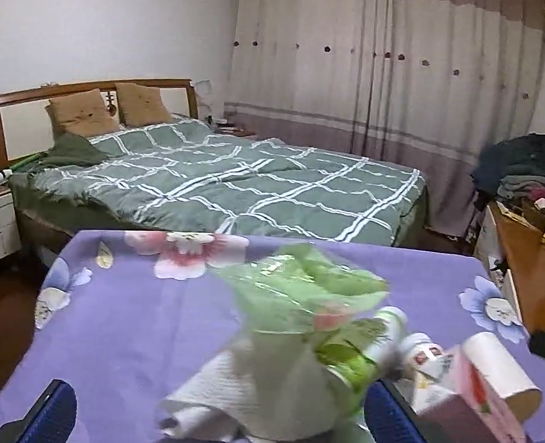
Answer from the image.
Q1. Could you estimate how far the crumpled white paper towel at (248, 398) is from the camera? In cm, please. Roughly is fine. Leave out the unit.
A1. 24

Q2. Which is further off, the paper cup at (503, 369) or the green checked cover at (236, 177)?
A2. green checked cover

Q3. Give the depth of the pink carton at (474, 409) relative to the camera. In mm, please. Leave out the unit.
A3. 170

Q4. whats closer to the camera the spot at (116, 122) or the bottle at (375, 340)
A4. bottle at (375, 340)

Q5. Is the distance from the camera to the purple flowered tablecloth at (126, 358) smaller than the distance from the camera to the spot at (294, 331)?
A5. no

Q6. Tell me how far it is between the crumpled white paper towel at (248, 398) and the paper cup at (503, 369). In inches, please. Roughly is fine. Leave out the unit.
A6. 9

